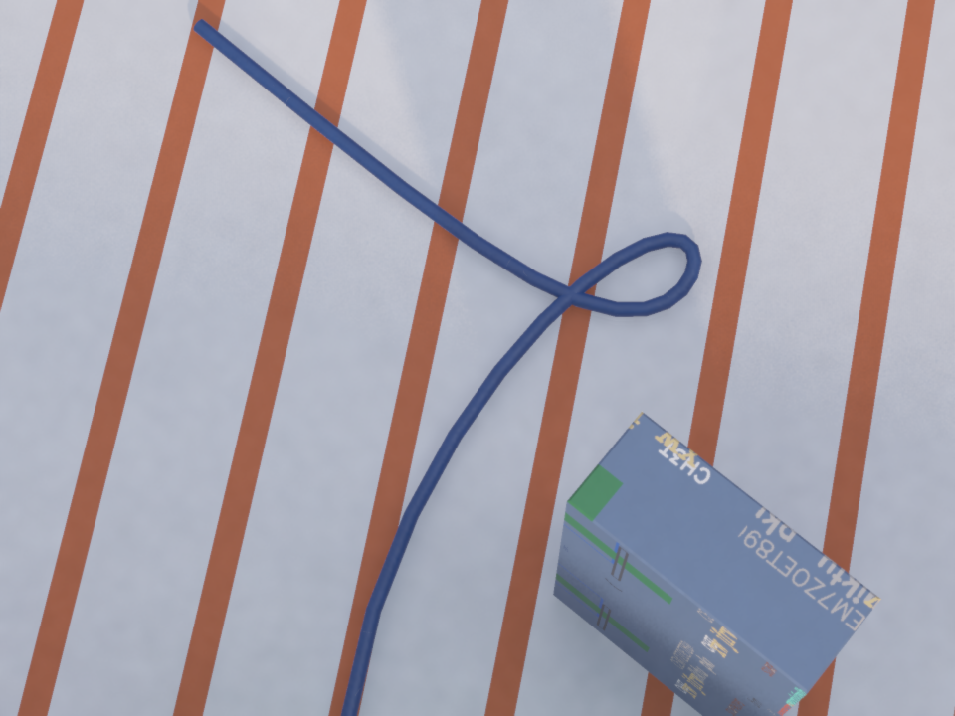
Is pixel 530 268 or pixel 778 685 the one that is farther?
pixel 530 268

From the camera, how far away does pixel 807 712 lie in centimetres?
83.9

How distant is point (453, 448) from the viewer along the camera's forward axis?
86.4 cm

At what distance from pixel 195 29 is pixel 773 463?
1.003ft

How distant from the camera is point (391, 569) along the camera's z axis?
0.850 metres

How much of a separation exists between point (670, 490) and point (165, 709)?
0.262 m

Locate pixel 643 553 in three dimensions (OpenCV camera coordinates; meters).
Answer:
(0.052, 0.062, 0.676)

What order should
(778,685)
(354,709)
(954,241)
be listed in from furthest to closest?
(954,241), (354,709), (778,685)

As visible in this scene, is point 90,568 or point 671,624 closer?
point 671,624

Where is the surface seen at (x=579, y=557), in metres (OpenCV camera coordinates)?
(0.035, 0.069, 0.745)

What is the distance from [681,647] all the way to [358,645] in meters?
0.151

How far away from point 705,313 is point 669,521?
219mm

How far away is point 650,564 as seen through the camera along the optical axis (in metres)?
0.675

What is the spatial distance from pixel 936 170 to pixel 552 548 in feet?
0.749

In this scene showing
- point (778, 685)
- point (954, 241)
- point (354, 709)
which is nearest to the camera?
point (778, 685)

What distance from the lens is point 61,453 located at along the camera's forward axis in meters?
0.870

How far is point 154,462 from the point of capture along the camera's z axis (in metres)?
0.869

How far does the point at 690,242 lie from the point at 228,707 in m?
0.266

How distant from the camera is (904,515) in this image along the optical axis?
86.0 cm

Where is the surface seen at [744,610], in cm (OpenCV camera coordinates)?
(8.4, 7.9, 67.1)

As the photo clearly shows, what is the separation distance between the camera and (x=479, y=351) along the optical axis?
0.880 m

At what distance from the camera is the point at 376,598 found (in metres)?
0.847
